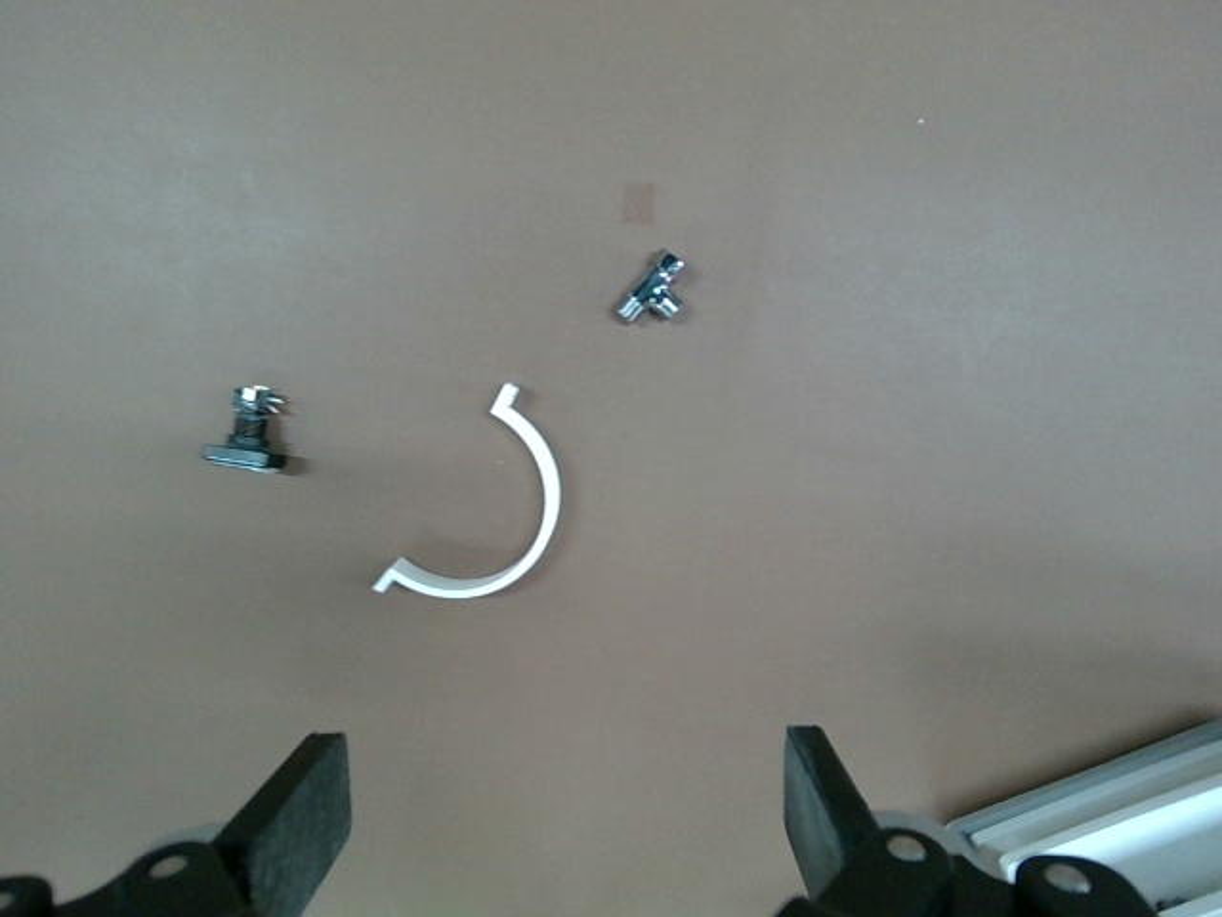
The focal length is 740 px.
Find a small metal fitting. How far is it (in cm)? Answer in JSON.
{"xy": [652, 295], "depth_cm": 55.0}
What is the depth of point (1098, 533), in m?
0.58
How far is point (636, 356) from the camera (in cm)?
57.1
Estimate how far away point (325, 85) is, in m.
0.55
